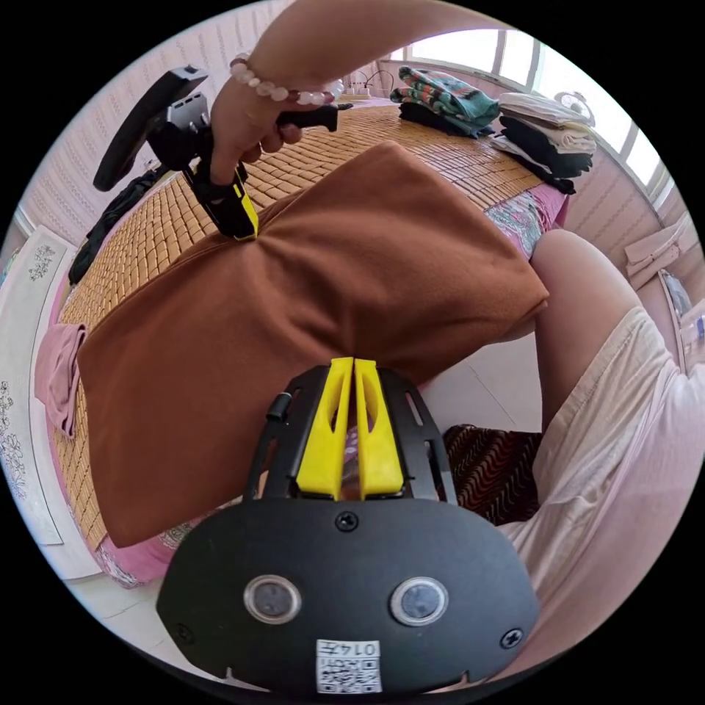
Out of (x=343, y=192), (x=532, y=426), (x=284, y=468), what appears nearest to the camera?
(x=284, y=468)

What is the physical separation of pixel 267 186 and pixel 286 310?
35.5 centimetres

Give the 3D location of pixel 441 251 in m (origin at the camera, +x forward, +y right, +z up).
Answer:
(0.181, 0.088, 0.108)

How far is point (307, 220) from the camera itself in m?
0.195

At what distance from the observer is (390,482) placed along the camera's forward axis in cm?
6.1

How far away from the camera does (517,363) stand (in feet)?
2.644

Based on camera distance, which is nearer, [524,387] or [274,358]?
[274,358]

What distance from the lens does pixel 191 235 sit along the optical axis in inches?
10.70

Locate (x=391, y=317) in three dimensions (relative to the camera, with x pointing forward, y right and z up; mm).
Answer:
(164, 30, 34)

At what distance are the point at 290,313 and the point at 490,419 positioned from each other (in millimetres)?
873

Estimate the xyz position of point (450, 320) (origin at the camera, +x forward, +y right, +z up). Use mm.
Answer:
(165, 83, 33)

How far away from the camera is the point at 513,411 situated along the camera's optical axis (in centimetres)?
72.9

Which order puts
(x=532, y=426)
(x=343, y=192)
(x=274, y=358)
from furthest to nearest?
(x=532, y=426) > (x=343, y=192) > (x=274, y=358)

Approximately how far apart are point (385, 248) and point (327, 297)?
0.242 ft

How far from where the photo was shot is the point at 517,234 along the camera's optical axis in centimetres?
26.8

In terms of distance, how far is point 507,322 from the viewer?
16.5cm

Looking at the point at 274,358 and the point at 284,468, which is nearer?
the point at 284,468

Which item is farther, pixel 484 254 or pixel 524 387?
pixel 524 387

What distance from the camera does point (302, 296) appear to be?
17.8cm

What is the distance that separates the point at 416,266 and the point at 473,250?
0.291 feet

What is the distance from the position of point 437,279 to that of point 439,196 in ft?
0.446

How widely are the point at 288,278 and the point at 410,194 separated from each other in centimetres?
18.1

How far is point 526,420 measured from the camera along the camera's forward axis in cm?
71.3
